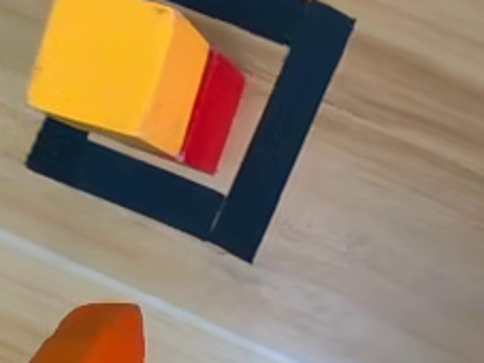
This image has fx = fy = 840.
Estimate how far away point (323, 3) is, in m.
0.324
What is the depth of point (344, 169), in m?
0.323
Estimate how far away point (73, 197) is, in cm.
33.4
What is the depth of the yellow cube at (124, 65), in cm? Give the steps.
Physical span ≈ 4.9 cm
Endpoints: (44, 39), (198, 90)
Apparent span = √((198 − 44)² + (90 − 39)²) = 162 px
Depth = focal length × physical span ÷ apparent span = 840 × 4.9 ÷ 162 = 25.4 cm
